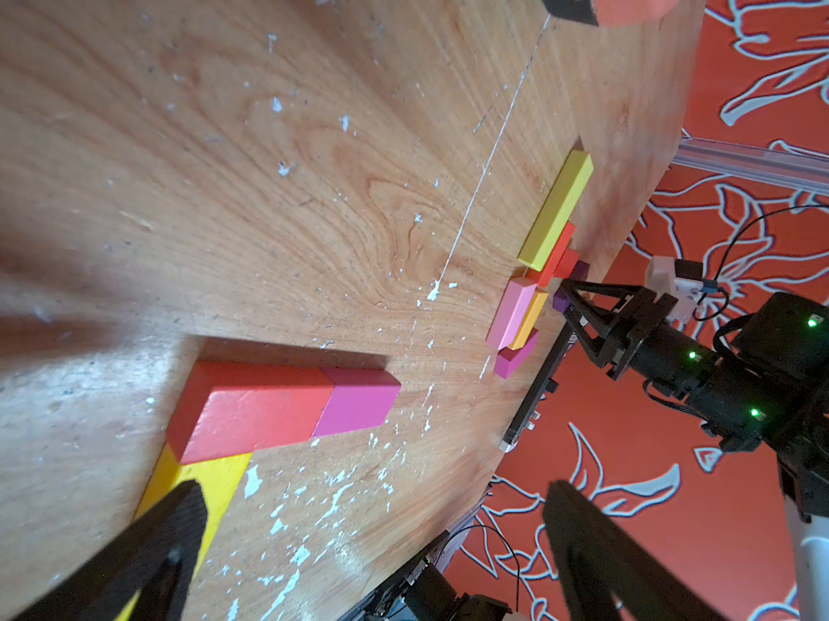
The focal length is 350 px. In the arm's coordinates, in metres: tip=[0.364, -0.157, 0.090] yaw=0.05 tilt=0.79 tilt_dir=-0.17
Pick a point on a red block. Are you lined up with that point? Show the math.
Red block: at (247, 408)
Going straight down, the gripper lands at: (259, 374)
Gap right in the image ≈ -0.008 m
Gap up in the image ≈ -0.009 m
Image right, in the arm's axes = (cos(yaw), sin(yaw)) = (cos(0.05), sin(0.05)) = (0.999, 0.050)
Image up, in the arm's axes = (-sin(yaw), cos(yaw)) = (-0.050, 0.999)
Move = gap right * image right + gap up * image up = -0.008 * (0.999, 0.050) + (-0.009) * (-0.050, 0.999) = (-0.008, -0.009) m
Goal = tip + move = (0.364, -0.157) + (-0.008, -0.009) = (0.356, -0.166) m
Length of the move = sqrt((-0.008)^2 + (-0.009)^2) = 0.012 m
Lined up (within 0.02 m)? 0.012 < 0.02, so yes
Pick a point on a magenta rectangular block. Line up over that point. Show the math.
Magenta rectangular block: at (520, 287)
Going straight down, the gripper lands at: (259, 374)
Gap right in the image ≈ 0.226 m
Gap up in the image ≈ -0.067 m (measured in the arm's xy plane; from this camera angle, the point appears above the landing spot)
Image right, in the arm's axes = (cos(yaw), sin(yaw)) = (cos(0.05), sin(0.05)) = (0.999, 0.050)
Image up, in the arm's axes = (-sin(yaw), cos(yaw)) = (-0.050, 0.999)
Move = gap right * image right + gap up * image up = 0.226 * (0.999, 0.050) + (-0.067) * (-0.050, 0.999) = (0.229, -0.056) m
Goal = tip + move = (0.364, -0.157) + (0.229, -0.056) = (0.593, -0.213) m
Length of the move = sqrt(0.229^2 + (-0.056)^2) = 0.236 m
Lined up already (within 0.02 m)? 0.236 >= 0.02, so no
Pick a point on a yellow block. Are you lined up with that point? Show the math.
Yellow block: at (575, 171)
Going straight down, the gripper lands at: (259, 374)
Gap right in the image ≈ 0.270 m
Gap up in the image ≈ 0.015 m
Image right, in the arm's axes = (cos(yaw), sin(yaw)) = (cos(0.05), sin(0.05)) = (0.999, 0.050)
Image up, in the arm's axes = (-sin(yaw), cos(yaw)) = (-0.050, 0.999)
Move = gap right * image right + gap up * image up = 0.270 * (0.999, 0.050) + 0.015 * (-0.050, 0.999) = (0.269, 0.028) m
Goal = tip + move = (0.364, -0.157) + (0.269, 0.028) = (0.633, -0.129) m
Length of the move = sqrt(0.269^2 + 0.028^2) = 0.270 m
Lined up (within 0.02 m)? 0.270 >= 0.02, so no
